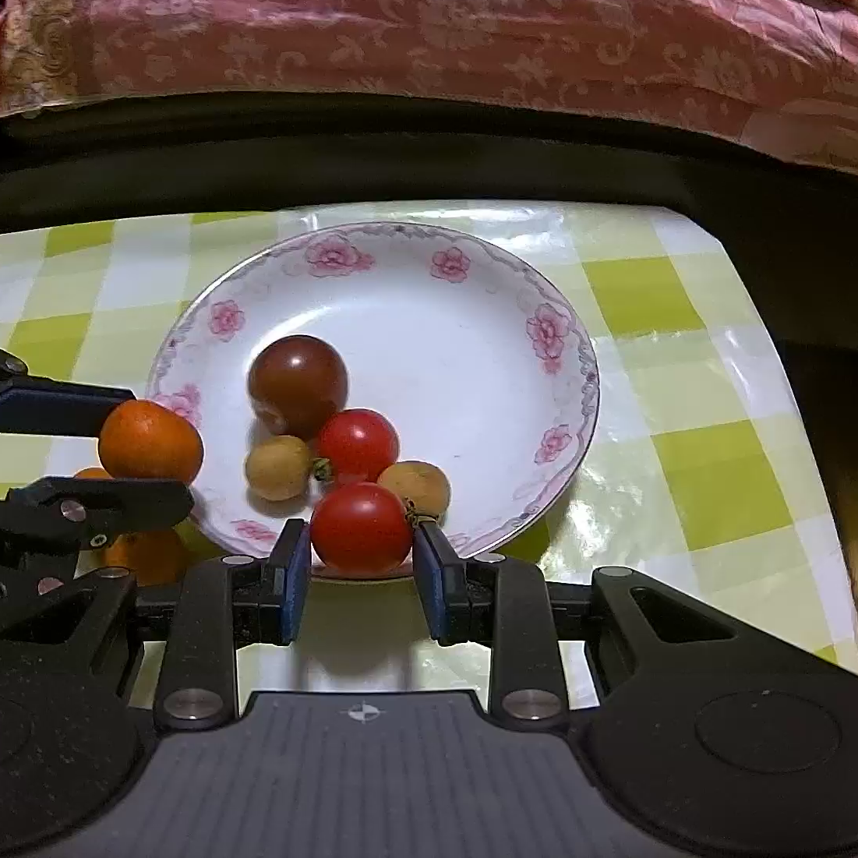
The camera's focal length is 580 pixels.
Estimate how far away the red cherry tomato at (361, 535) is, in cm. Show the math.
True span ≈ 2.5 cm
Edge pixels: (361, 481), (361, 574)
Span in the image = 574 - 481 = 93 px
Distance = focal length · true span / span in the image = 580 · 2.5 / 93 = 15.6 cm
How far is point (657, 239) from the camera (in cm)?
30.1
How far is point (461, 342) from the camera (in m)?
0.26
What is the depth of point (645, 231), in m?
0.30
